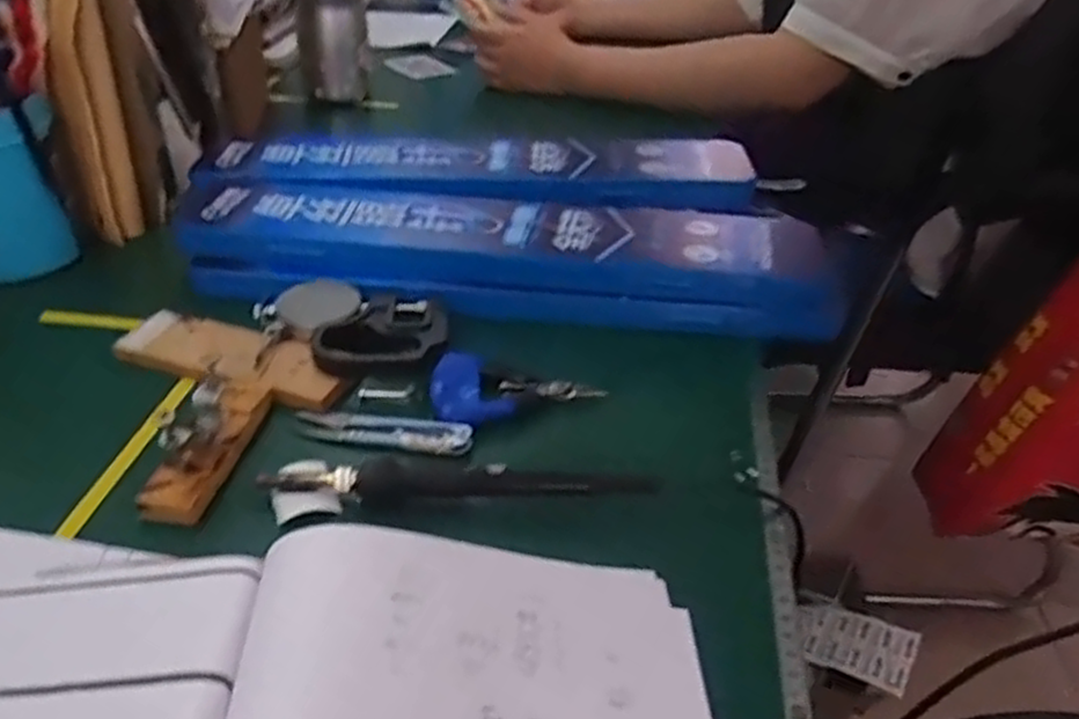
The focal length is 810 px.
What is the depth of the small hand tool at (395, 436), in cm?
45.5
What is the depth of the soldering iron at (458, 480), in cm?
41.1
